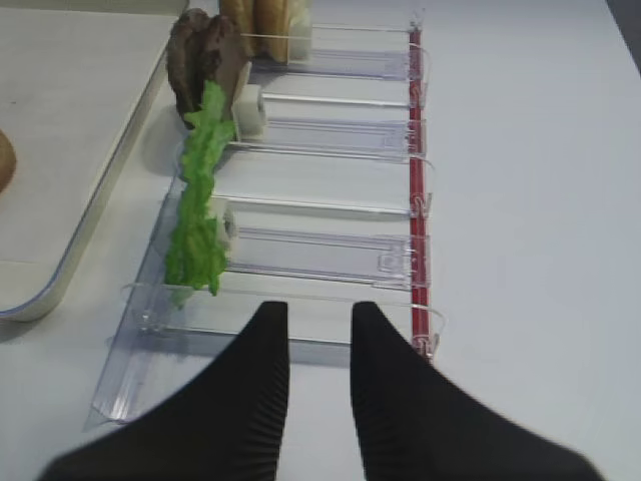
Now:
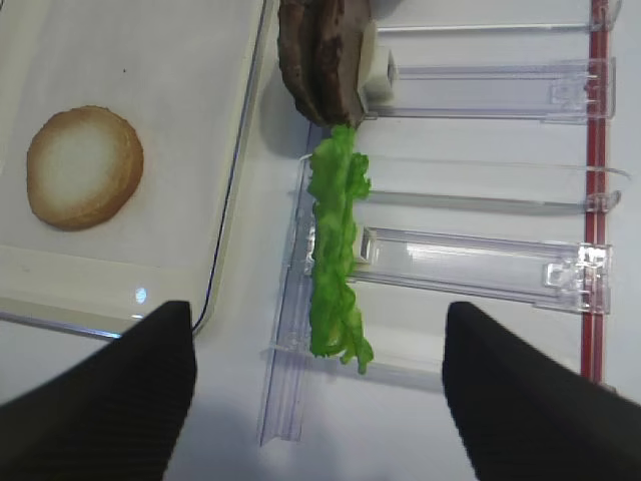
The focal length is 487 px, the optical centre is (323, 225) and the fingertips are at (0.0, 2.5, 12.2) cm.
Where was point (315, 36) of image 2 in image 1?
[199, 49]
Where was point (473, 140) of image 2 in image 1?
[325, 169]
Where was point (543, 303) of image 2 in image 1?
[380, 283]
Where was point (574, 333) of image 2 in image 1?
[406, 306]
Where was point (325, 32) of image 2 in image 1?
[207, 45]
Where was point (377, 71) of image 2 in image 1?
[248, 99]
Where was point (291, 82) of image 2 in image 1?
[175, 79]
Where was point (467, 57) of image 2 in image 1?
[322, 116]
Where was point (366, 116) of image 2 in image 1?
[238, 148]
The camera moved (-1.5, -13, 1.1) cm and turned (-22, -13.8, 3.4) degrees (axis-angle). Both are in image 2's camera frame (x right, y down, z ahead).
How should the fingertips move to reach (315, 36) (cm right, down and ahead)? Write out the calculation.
Match in image 1: (199, 49)
Lens distortion: small
With the camera's turn undone = (199, 49) rotated by (22, 13.8, -3.4) degrees = (286, -191)
Parallax in y = -191 − 36 = -227 px
Pixels from centre = -191 − 225 = -416 px
Depth = (focal length × move down − pixels from centre × move ahead) / parallax = (487 × (-13) − (-416) × 1.1) / (-227) = (-6331 − (-457.6)) / (-227) = -5873.4 / (-227) = 25.9 cm
Right of the camera = (x − centre x) × depth / focal length = (315 − 323) × 25.9 / 487 = -0.4 cm
Down from the camera = (y − centre y) × depth / focal length = (36 − 225) × 25.9 / 487 = -10.1 cm
Offset = (right, down, depth) − fingertips = (-0.4, -10.1, 25.9) − (0.0, 2.5, 12.2) = (-0.4, -12.6, 13.7) cm
Would closing now pinch that exact spot? no
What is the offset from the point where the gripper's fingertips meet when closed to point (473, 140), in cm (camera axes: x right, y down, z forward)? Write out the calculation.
Match in image 1: (325, 169)
Lens distortion: small
With the camera's turn undone = (325, 169) rotated by (22, 13.8, -3.4) degrees = (444, -50)
Parallax in y = -50 − 140 = -190 px
Pixels from centre = -50 − 225 = -275 px
Depth = (focal length × move down − pixels from centre × move ahead) / parallax = (487 × (-13) − (-275) × 1.1) / (-190) = (-6331 − (-302.5)) / (-190) = -6028.5 / (-190) = 31.7 cm
Right of the camera = (x − centre x) × depth / focal length = (473 − 323) × 31.7 / 487 = 9.8 cm
Down from the camera = (y − centre y) × depth / focal length = (140 − 225) × 31.7 / 487 = -5.5 cm
Offset = (right, down, depth) − fingertips = (9.8, -5.5, 31.7) − (0.0, 2.5, 12.2) = (9.8, -8.0, 19.5) cm
Would closing now pinch that exact spot? no
